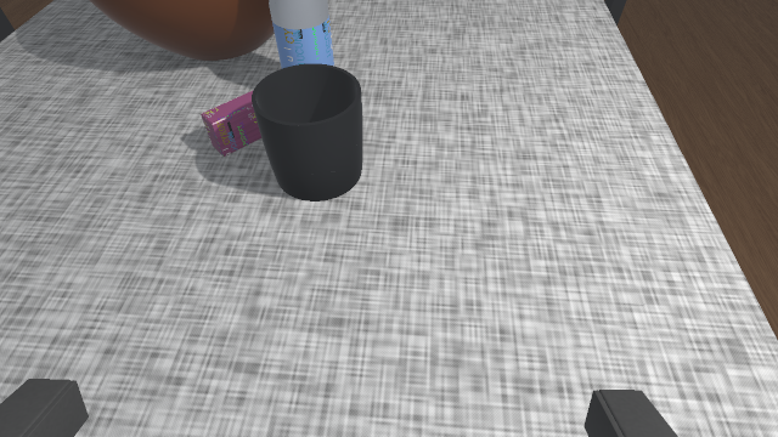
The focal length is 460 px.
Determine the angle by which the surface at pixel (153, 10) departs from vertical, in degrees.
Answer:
17°
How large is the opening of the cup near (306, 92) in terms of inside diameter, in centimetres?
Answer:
6.6 cm
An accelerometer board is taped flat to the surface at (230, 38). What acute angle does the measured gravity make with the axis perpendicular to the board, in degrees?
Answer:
52°
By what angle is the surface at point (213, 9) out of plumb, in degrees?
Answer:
17°
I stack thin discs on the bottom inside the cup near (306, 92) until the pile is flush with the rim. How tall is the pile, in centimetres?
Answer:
6.6 cm
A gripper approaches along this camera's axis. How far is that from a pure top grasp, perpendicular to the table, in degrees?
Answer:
41°
